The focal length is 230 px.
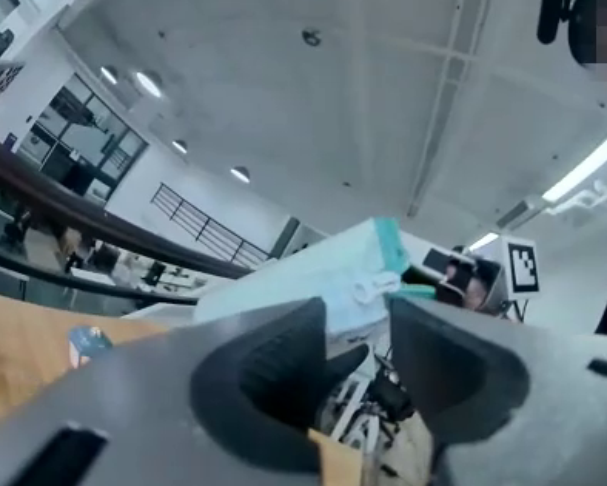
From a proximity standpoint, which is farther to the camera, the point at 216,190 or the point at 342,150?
the point at 216,190

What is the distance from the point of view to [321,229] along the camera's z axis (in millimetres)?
6130

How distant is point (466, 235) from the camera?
4.614m

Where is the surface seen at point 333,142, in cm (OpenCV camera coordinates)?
(52.5, -189.7, 412.2)

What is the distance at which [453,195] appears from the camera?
3.544 m

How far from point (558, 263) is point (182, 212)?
9.486 meters

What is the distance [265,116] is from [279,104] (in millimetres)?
748

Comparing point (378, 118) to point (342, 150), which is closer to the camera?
point (378, 118)

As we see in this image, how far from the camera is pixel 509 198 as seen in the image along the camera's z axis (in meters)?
2.779

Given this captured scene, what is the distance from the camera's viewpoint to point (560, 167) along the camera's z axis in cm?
169.4

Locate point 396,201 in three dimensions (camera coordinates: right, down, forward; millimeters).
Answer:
(2121, -906, 4971)

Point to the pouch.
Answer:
(310, 287)

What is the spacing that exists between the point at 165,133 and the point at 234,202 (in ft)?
10.198

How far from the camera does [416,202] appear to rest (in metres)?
4.468

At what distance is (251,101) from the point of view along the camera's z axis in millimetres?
4195

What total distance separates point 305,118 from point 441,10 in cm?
296.7

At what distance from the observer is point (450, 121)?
7.254 ft

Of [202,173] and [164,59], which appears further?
[202,173]
